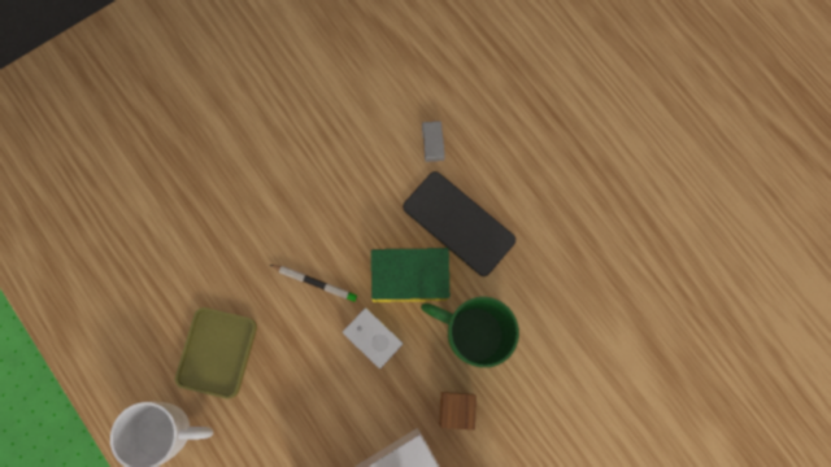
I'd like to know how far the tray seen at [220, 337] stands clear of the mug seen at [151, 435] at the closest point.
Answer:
21 millimetres
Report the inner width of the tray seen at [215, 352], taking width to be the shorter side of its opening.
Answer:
70 millimetres
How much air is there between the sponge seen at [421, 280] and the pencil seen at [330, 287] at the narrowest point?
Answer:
18 millimetres
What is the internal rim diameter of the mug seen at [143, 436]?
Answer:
66 millimetres
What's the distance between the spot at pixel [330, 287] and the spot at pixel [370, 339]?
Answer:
82 millimetres
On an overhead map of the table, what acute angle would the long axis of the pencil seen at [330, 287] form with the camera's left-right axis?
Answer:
21 degrees
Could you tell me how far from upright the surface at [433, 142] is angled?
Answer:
90 degrees
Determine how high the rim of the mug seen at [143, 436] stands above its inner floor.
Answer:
55 millimetres
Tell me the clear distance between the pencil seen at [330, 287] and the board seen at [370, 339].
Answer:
16 millimetres
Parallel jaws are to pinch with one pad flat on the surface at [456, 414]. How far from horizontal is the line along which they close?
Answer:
90 degrees
